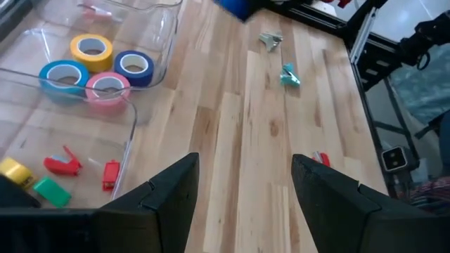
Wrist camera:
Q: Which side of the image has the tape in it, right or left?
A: left
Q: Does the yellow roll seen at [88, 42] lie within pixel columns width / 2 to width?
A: no
